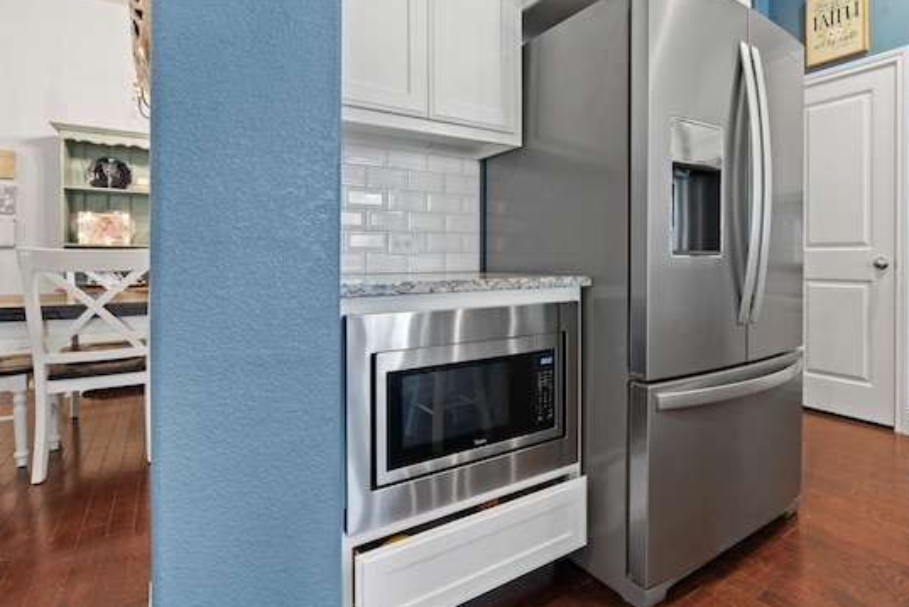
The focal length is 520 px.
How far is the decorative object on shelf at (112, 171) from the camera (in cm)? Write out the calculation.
Edge pixels: (86, 173), (132, 173)
Real size ≈ 37.3 cm
Apparent size = 132 − 86 = 46 px
Distance from the camera = focal length × real size ÷ apparent size = 520 × 37.3 ÷ 46 = 421.7 cm
